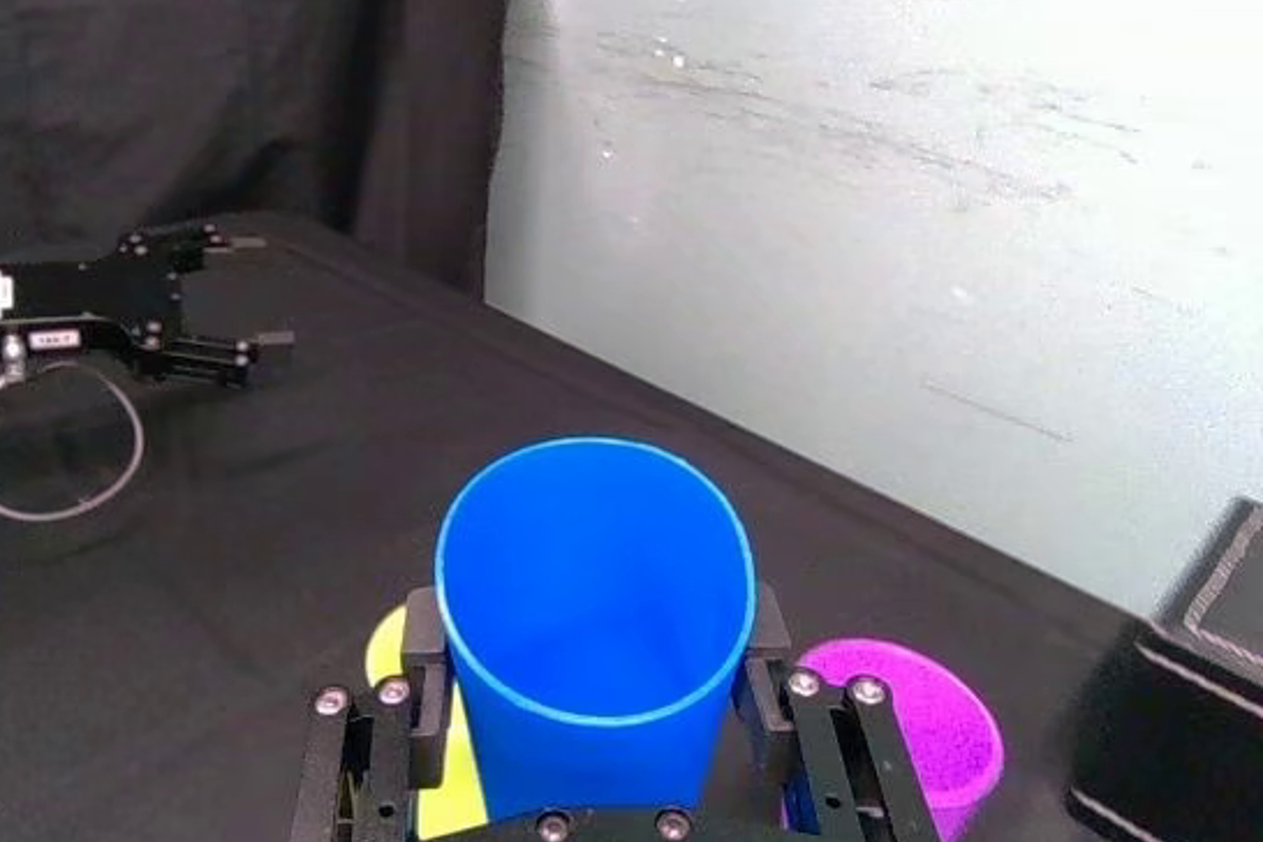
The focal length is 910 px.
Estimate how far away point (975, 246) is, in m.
0.72
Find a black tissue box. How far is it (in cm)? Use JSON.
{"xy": [1167, 766], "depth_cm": 31.7}
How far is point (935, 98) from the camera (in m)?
0.72
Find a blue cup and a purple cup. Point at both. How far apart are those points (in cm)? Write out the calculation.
Blue cup: pixel (593, 554), depth ~ 19.2 cm
Purple cup: pixel (951, 734), depth ~ 30.1 cm
Difference in the image plane ~ 15.4 cm
Depth difference = 30.1 - 19.2 = 10.9 cm
Distance = sqrt(difference in the image plane**2 + depth difference**2) = sqrt(15.4**2 + 10.9**2) = 18.9 cm
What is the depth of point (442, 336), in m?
0.71
